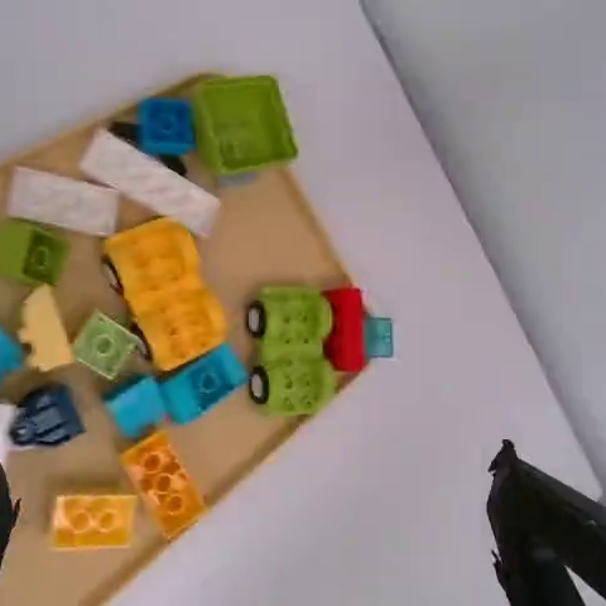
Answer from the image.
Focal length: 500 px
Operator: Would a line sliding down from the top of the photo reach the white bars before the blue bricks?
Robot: yes
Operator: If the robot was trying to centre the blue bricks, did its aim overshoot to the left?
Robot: no
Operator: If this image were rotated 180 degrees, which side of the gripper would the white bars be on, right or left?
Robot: right
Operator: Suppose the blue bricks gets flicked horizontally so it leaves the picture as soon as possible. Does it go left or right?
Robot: left
